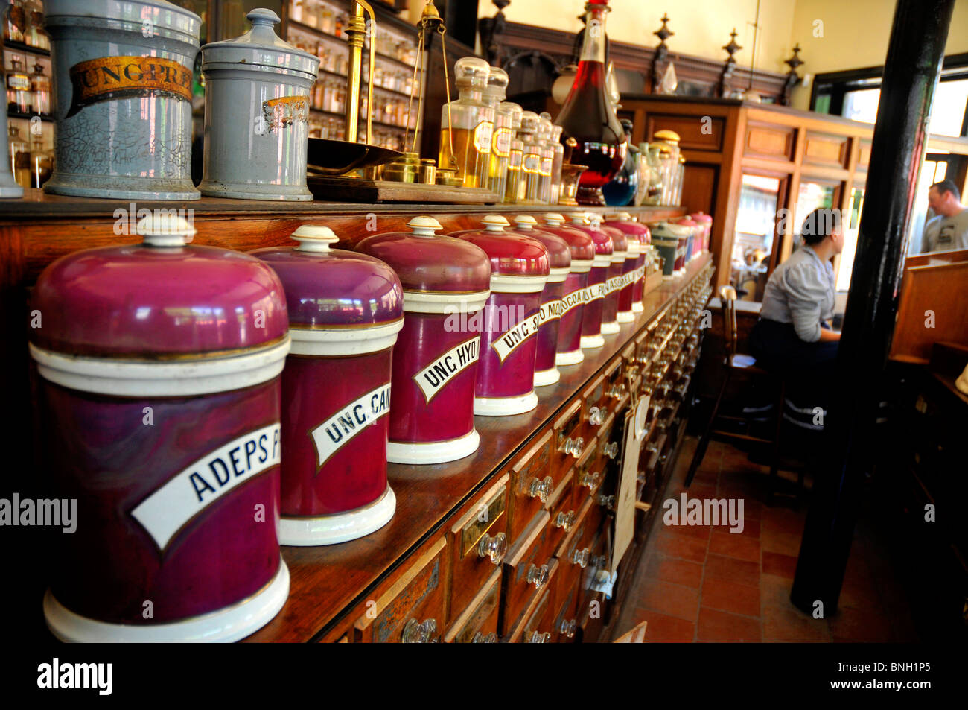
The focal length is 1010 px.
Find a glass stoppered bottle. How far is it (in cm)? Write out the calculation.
Pixel: (467, 124)
Edges: (465, 186), (470, 57)
Apparent size = √((470 - 465)² + (186 - 57)²) = 129 px
True size ≈ 22.7 cm
Depth = focal length · true size / apparent size = 1010 · 22.7 / 129 = 177.7 cm
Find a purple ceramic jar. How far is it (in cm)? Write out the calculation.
Pixel: (164, 438)
Edges: (158, 214), (170, 638)
Apparent size = √((170 - 158)² + (638 - 214)²) = 424 px
True size ≈ 30.9 cm
Depth = focal length · true size / apparent size = 1010 · 30.9 / 424 = 73.6 cm
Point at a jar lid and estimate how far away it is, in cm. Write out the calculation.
Pixel: (158, 299)
Edges: (31, 301), (284, 297)
Apparent size = √((284 - 31)² + (301 - 297)²) = 253 px
True size ≈ 17.9 cm
Depth = focal length · true size / apparent size = 1010 · 17.9 / 253 = 71.5 cm
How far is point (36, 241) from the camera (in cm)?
82.7
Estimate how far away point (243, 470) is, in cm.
76.9
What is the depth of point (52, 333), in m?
0.710
